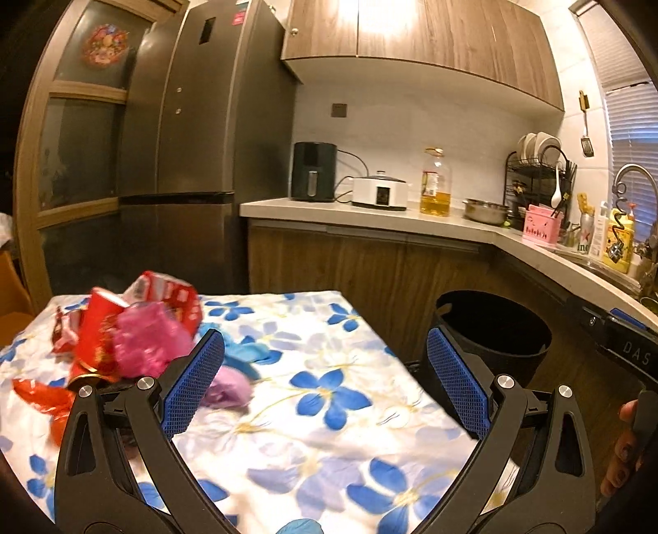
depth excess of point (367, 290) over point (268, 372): 65 centimeters
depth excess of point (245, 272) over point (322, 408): 78 centimeters
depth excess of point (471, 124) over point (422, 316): 20 centimeters
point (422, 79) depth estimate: 100 centimeters
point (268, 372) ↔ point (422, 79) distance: 143 centimeters
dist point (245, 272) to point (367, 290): 51 centimeters
